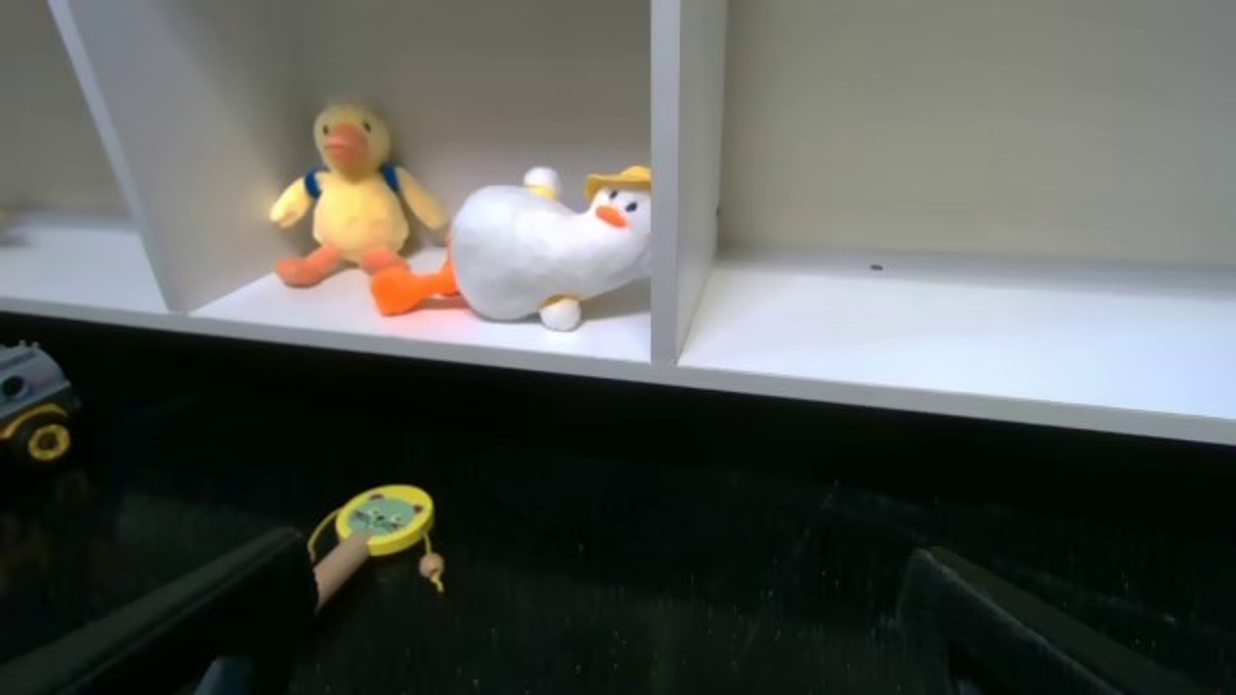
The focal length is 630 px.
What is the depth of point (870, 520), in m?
0.34
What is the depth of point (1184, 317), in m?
0.35
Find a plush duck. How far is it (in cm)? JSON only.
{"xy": [537, 257], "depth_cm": 34.0}
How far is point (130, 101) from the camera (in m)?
0.35
